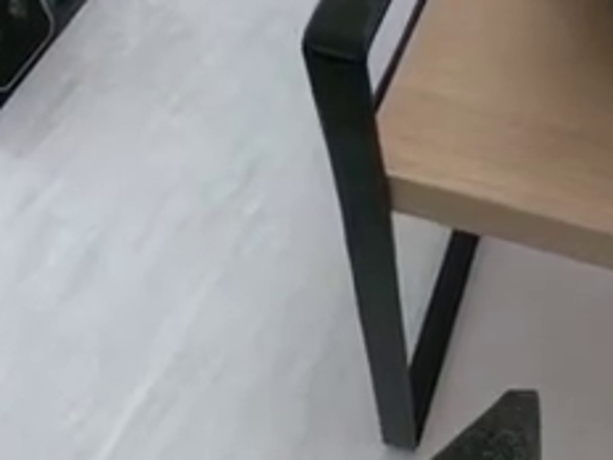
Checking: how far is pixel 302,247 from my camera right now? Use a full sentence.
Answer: Seen from the camera, pixel 302,247 lies at a depth of 32.3 centimetres.
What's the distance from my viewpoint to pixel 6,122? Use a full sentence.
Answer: Pixel 6,122 sits 36.7 centimetres from the camera.
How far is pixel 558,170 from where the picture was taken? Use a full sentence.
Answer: Along the camera's viewing axis, pixel 558,170 is 15.9 centimetres out.
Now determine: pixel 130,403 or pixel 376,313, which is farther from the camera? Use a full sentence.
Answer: Comparing how far pixel 130,403 and pixel 376,313 are from the camera, the farther is pixel 130,403.
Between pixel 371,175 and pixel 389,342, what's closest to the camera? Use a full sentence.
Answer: Looking at pixel 371,175 and pixel 389,342, the camera sits closer to pixel 371,175.
